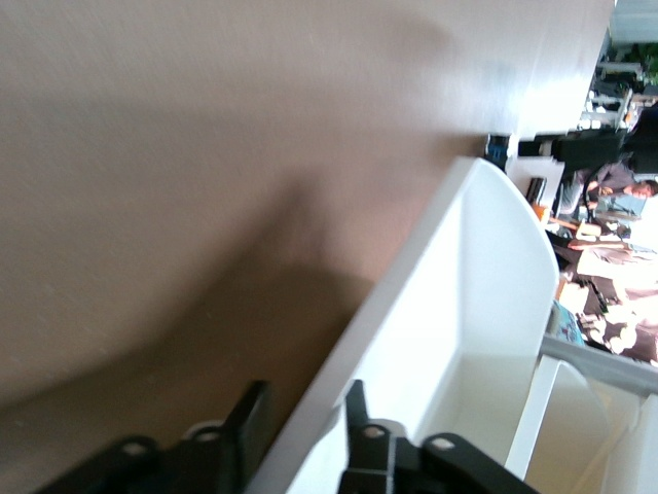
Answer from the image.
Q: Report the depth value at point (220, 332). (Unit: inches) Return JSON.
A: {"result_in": 8.7}
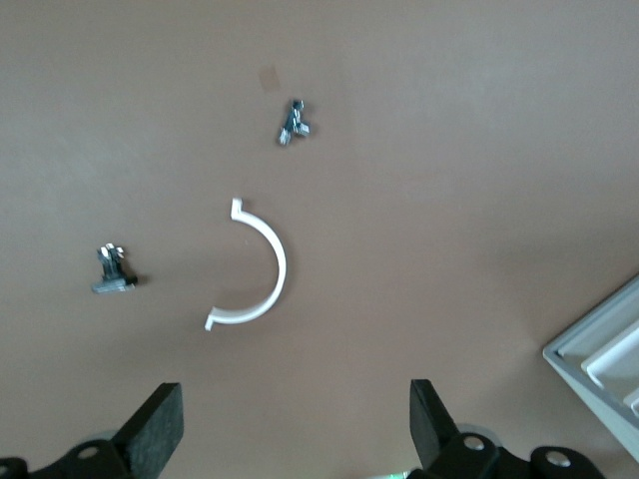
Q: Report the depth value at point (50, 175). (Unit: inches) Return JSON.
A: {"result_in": 21.0}
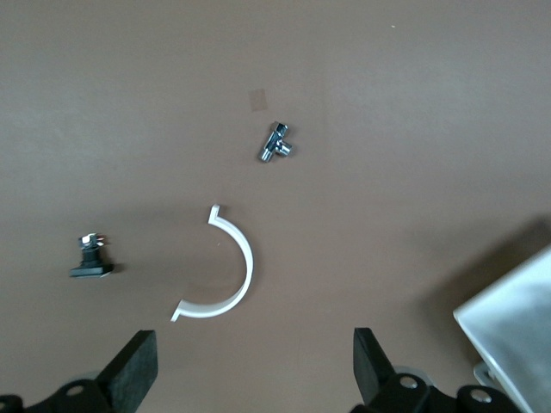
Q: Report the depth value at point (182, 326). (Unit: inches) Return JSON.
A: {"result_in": 21.3}
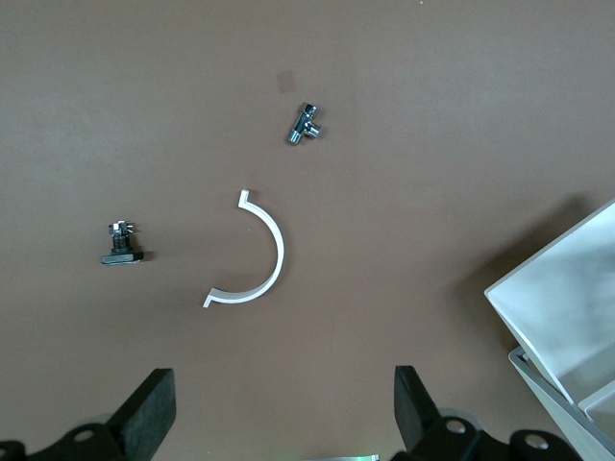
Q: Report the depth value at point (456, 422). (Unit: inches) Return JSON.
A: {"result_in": 4.2}
